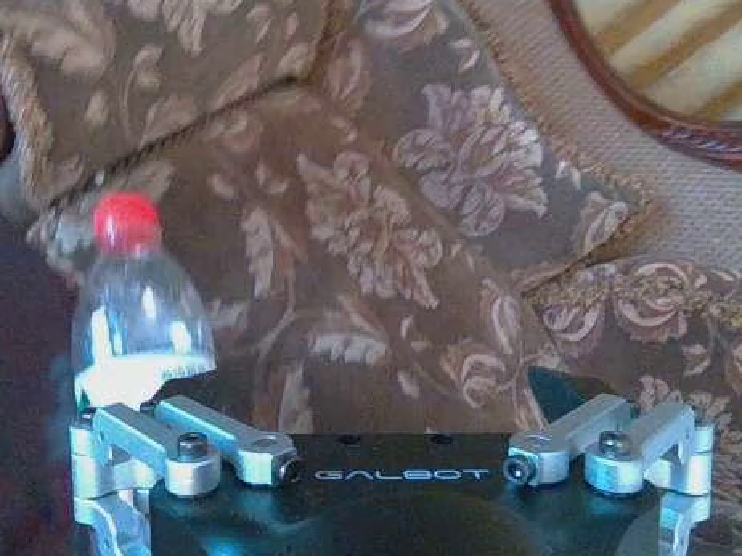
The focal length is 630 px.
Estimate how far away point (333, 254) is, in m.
0.95
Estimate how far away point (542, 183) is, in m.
1.16
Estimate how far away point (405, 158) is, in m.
1.17
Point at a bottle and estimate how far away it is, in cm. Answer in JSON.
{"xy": [142, 330], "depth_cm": 28.0}
